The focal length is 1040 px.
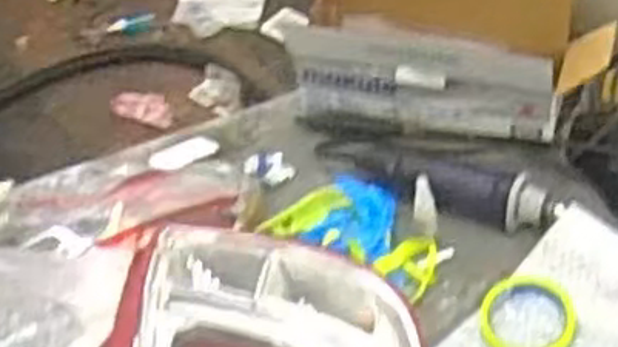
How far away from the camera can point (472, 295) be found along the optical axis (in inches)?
42.75

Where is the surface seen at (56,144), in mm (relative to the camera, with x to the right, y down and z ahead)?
(-531, -63, 2294)

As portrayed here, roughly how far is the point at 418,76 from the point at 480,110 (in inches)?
3.51

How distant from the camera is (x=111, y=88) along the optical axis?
2345mm

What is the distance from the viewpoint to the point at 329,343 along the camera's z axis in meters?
0.925

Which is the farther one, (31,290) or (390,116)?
(390,116)

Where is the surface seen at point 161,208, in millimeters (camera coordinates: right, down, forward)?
(-169, 41, 1235)

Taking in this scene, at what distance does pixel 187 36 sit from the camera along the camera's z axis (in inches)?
95.98

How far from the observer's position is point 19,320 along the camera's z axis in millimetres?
1125

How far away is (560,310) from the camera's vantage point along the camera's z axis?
105.9 centimetres

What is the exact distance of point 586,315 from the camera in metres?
1.052

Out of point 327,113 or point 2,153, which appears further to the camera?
point 2,153

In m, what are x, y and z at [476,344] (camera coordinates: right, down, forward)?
(0.171, 0.175, 1.049)

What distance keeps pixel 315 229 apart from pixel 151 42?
53.14 inches

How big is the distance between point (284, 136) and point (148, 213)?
7.39 inches

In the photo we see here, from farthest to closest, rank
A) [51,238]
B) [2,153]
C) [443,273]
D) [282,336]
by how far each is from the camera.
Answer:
[2,153] > [51,238] > [443,273] > [282,336]

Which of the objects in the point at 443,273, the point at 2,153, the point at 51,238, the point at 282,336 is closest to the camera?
the point at 282,336

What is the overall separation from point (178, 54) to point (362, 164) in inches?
47.92

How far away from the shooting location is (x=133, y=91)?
233.2cm

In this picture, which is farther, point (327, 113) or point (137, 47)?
point (137, 47)

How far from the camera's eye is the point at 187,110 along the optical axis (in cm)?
230.1

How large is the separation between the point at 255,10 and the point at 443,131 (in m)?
1.311

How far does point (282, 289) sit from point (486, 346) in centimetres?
21.6
